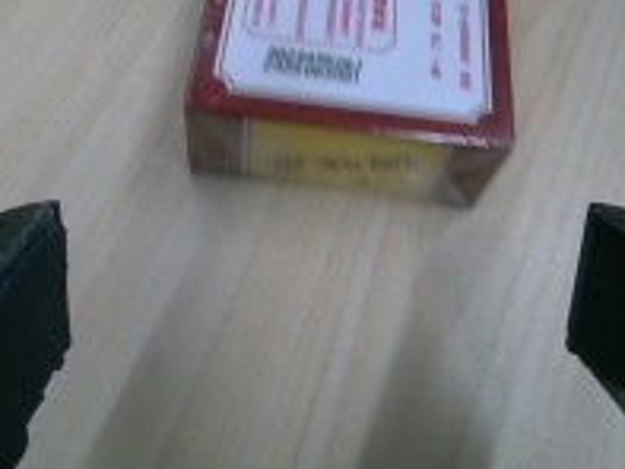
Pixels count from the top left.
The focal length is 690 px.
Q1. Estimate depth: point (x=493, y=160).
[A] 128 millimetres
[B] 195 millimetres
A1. [A]

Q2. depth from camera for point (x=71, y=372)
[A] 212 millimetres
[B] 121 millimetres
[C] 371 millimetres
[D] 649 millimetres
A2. [B]

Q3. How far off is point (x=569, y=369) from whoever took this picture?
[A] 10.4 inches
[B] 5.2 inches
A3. [B]

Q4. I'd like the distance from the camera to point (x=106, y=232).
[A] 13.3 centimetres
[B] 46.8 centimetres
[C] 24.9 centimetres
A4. [A]

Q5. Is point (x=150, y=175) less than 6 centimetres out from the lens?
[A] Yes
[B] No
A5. [B]

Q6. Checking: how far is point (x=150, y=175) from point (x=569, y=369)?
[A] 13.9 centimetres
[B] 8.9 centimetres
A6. [B]

